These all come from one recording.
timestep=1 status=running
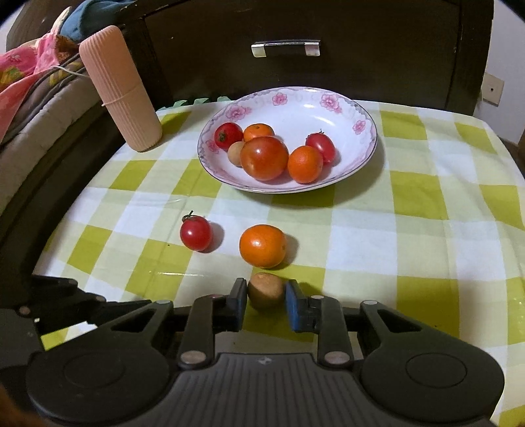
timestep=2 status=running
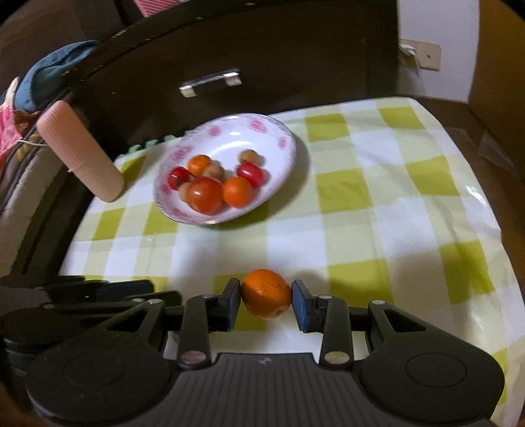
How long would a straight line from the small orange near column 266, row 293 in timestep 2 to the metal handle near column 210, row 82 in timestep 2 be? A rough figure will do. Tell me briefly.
It comes to 31 cm.
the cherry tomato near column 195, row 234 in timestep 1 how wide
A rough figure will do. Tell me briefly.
3 cm, roughly.
